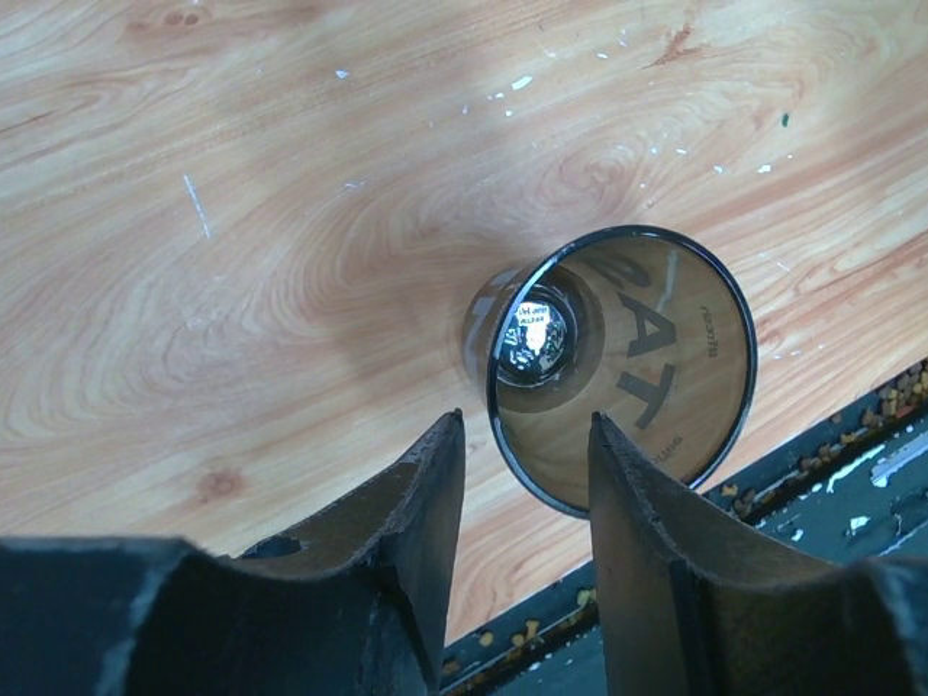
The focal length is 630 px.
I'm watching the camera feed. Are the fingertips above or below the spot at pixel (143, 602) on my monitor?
above
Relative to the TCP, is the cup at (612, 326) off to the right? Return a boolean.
true
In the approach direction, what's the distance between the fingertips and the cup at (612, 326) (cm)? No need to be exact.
9 centimeters
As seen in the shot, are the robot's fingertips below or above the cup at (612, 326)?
below
